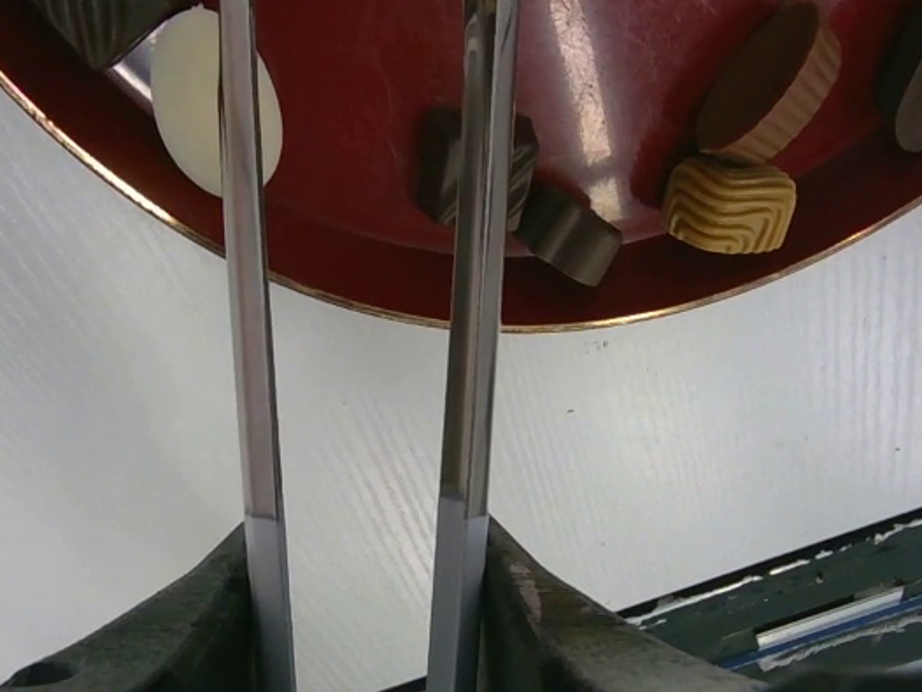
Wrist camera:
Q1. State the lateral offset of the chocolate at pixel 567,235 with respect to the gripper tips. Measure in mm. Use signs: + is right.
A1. +50

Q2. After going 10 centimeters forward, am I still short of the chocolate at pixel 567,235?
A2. nope

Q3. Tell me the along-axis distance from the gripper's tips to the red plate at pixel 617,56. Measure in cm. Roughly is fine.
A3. 11

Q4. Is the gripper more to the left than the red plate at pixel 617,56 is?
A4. yep

